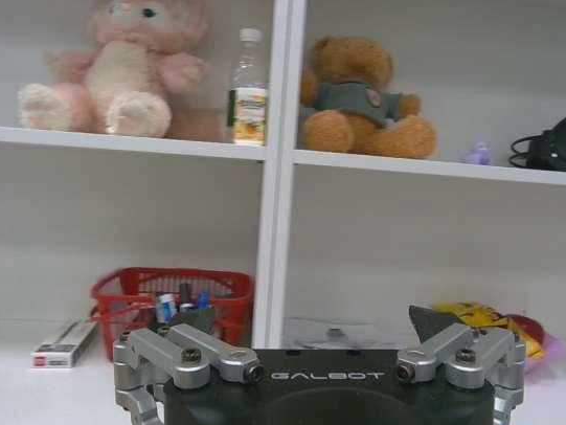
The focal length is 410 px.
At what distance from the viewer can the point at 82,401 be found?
53.1 centimetres

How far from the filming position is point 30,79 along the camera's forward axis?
73.5 cm

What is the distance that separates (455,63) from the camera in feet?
2.576

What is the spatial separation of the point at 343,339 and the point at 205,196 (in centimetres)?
36.3

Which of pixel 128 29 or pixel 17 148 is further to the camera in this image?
pixel 17 148

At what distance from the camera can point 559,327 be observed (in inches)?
33.79

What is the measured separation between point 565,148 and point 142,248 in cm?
74.7

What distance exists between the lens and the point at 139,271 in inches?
30.25

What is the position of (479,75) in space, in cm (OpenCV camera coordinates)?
(38.5, -26.8, 79.1)

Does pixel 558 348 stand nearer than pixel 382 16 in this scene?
Yes

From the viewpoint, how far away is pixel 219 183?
0.777 m

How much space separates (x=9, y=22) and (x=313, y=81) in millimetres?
539

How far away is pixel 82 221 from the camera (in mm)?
767

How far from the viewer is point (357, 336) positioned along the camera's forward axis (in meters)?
0.743

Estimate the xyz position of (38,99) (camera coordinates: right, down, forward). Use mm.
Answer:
(-323, -149, 547)

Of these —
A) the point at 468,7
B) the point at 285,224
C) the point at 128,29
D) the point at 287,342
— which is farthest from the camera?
the point at 468,7

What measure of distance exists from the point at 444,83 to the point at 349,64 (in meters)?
0.237

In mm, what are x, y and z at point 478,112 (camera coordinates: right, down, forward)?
(388, -198, 800)

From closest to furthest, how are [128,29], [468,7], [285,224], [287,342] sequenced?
[285,224] → [128,29] → [287,342] → [468,7]

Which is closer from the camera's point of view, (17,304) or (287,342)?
(287,342)

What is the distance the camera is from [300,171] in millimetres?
787

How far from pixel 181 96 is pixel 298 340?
480 mm

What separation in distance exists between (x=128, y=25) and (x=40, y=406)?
0.545 m
